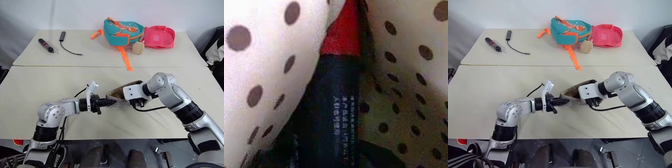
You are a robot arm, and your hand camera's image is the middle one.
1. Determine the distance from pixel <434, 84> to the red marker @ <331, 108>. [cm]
Around 2.5cm.
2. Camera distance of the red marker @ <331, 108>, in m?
Around 0.082m.
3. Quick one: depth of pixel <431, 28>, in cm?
Around 7.6cm.
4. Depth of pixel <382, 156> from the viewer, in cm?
Around 8.3cm.
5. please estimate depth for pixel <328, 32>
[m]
Around 0.080m.
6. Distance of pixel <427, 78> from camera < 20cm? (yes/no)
Yes.
